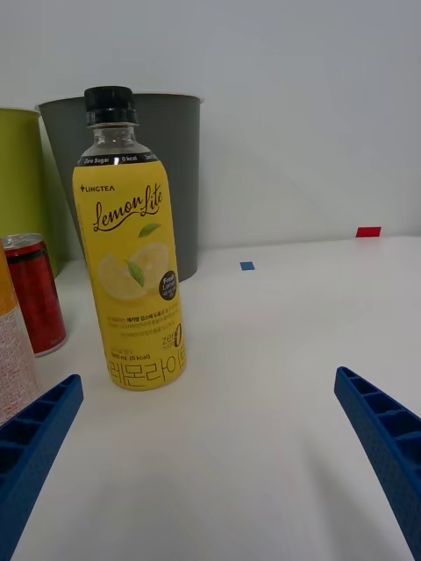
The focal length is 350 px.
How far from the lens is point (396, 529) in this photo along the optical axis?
0.161 m

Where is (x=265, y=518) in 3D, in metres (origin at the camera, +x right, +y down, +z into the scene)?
(0.028, 0.117, 0.168)

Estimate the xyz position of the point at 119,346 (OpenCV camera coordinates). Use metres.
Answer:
(-0.064, 0.047, 0.245)

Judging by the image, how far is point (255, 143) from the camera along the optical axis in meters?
0.549

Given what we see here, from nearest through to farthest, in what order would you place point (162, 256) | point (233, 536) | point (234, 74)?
point (233, 536) < point (162, 256) < point (234, 74)

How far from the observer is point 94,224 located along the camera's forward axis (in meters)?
0.215

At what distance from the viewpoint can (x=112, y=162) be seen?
0.669ft

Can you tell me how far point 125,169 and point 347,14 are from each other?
1.593 ft

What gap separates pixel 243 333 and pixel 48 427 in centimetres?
24.0

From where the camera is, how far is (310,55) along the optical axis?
1.647 ft

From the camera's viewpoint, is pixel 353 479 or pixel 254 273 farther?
pixel 254 273

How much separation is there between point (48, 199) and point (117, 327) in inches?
13.68

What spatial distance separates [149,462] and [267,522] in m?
0.074

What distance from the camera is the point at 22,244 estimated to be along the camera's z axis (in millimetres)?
292

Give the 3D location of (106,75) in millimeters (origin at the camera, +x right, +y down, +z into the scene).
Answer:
(-148, -297, 492)

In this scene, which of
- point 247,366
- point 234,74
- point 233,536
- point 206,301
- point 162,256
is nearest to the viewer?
point 233,536

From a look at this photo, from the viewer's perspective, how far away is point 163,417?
0.777 ft

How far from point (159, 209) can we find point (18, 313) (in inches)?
4.45

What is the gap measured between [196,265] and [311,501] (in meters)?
0.368

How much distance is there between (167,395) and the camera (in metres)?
0.257

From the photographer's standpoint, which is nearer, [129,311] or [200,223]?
[129,311]

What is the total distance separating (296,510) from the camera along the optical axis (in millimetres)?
171
